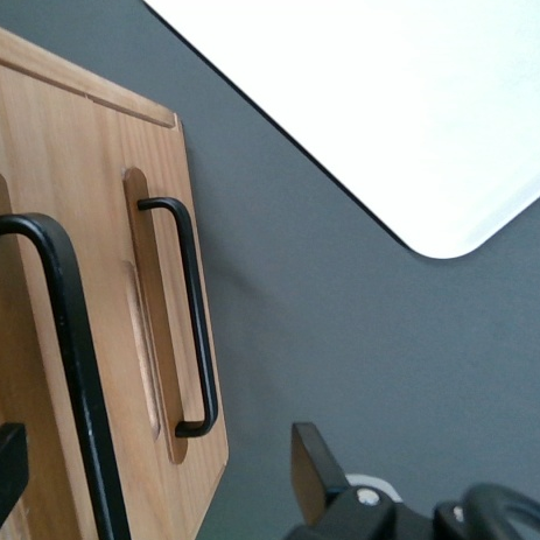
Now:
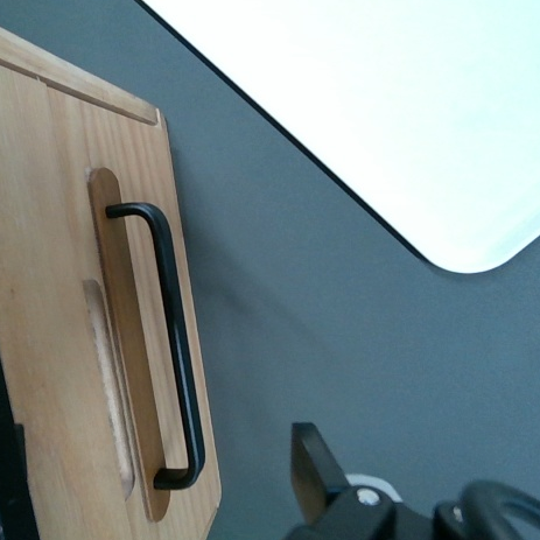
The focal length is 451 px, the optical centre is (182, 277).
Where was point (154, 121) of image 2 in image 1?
[172, 125]
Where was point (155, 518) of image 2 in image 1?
[176, 461]
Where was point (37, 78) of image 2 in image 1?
[86, 96]
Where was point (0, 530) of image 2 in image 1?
[89, 426]
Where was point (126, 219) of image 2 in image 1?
[152, 211]
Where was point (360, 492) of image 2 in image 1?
on the gripper
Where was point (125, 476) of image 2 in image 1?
[152, 424]
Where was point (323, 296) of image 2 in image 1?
[319, 279]
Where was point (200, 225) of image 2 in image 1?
[210, 216]
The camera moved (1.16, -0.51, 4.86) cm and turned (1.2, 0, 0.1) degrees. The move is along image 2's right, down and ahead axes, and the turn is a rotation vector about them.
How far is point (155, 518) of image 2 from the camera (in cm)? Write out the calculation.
Match in image 1: (176, 461)
Lens distortion: small
Without the rotation = (176, 461) rotated by (-1.2, 0, -0.1) degrees = (176, 472)
Shift in y = 472 - 518 = -46 px
Pixels from centre = 472 - 277 = 195 px
Depth = (focal length × move down - pixels from centre × move ahead) / shift = (451 × (-0.51) - 195 × 4.86) / (-46) = (-230.01 - 947.7) / (-46) = -1177.71 / (-46) = 25.6 cm
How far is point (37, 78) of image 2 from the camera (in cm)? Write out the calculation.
Match in image 1: (86, 96)
Lens distortion: small
Without the rotation = (86, 96) rotated by (-1.2, 0, -0.1) degrees = (86, 107)
Shift in x = 86 - 37 = 49 px
Pixels from centre = 86 - 182 = -96 px
Depth = (focal length × move right - pixels from centre × move ahead) / shift = (451 × 1.16 - (-96) × 4.86) / 49 = (523.16 - (-466.56)) / 49 = 989.72 / 49 = 20.2 cm
